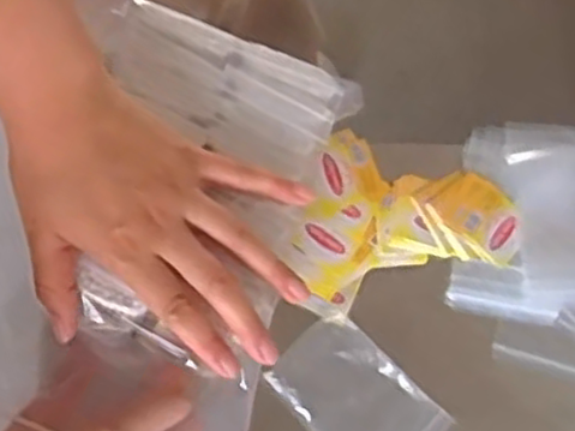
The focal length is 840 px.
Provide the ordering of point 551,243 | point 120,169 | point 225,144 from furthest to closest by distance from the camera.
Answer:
point 551,243 → point 225,144 → point 120,169

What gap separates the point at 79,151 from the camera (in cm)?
39.5

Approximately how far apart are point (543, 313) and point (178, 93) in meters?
0.263

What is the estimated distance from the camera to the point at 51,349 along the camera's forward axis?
1.503 feet

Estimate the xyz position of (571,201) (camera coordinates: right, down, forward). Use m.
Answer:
(0.177, -0.009, 0.561)

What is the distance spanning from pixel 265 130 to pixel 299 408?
0.168 m

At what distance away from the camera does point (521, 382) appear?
53.2 centimetres

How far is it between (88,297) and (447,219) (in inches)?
9.15

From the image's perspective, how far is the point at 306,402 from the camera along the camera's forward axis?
19.99 inches

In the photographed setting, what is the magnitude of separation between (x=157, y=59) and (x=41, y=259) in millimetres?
132

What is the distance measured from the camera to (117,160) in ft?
1.332

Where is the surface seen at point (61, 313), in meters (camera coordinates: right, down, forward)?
(-0.118, 0.051, 0.424)

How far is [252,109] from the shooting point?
1.533 ft

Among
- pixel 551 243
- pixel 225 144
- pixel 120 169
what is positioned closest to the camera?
pixel 120 169

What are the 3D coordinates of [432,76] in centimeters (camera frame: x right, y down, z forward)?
(19.1, -18.8, 117.1)

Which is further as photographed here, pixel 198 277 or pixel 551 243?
pixel 551 243

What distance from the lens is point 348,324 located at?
0.514 metres

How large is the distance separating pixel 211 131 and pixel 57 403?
167mm

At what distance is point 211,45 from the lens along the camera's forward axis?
1.552 feet

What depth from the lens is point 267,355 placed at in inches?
17.25

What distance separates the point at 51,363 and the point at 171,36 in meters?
0.196

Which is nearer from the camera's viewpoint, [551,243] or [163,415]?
[163,415]
